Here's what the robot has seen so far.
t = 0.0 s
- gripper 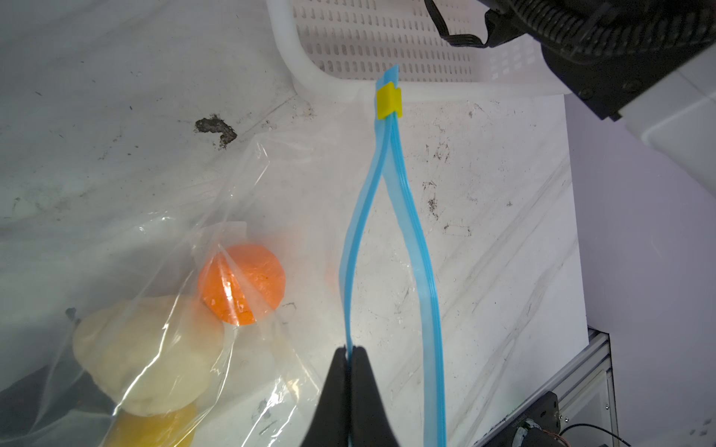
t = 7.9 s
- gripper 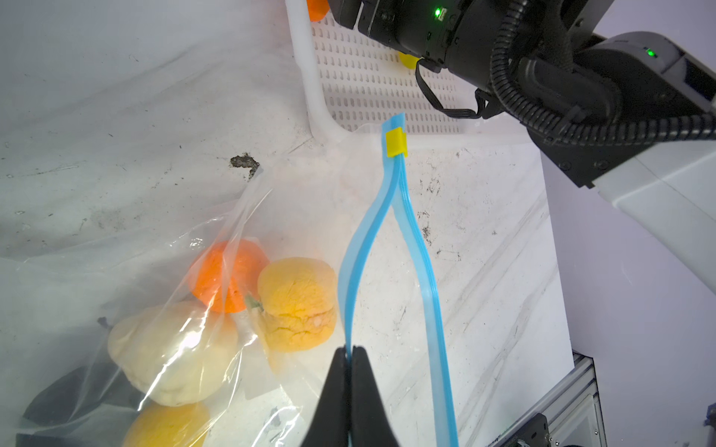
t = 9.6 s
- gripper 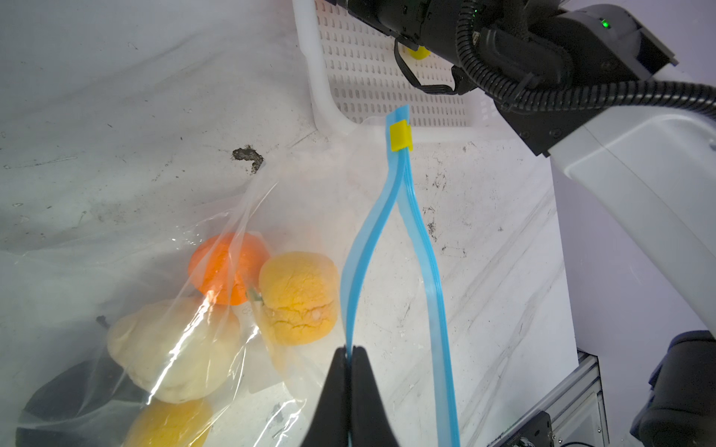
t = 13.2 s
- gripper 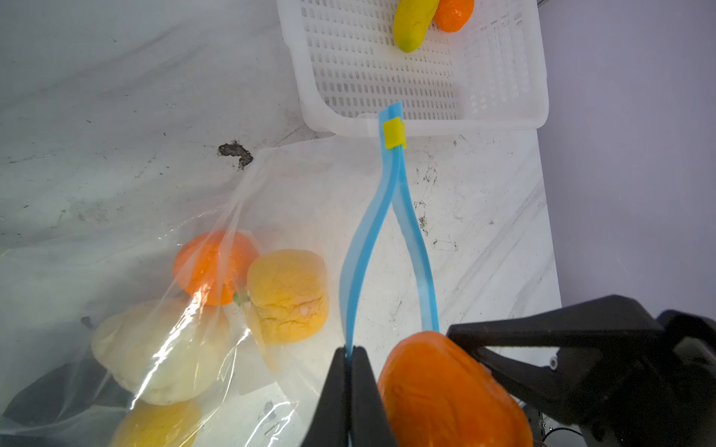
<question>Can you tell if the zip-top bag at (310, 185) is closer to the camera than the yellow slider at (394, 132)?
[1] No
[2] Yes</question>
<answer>[1]</answer>
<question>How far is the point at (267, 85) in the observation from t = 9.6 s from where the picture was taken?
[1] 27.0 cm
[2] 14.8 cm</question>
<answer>[1]</answer>
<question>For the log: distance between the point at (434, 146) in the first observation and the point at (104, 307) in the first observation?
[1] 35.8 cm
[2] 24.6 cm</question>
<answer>[1]</answer>
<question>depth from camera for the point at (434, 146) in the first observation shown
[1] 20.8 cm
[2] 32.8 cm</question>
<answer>[2]</answer>
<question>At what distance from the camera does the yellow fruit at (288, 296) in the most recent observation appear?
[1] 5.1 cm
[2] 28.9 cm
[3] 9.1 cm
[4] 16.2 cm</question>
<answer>[4]</answer>
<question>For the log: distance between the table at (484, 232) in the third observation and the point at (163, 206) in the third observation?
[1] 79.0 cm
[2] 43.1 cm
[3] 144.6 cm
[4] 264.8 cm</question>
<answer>[2]</answer>
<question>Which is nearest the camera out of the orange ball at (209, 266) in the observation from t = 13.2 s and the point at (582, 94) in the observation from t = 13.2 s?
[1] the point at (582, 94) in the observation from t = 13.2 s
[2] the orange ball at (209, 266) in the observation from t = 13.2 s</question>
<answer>[2]</answer>
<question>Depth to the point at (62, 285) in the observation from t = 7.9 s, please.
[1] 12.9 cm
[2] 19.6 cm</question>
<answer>[2]</answer>
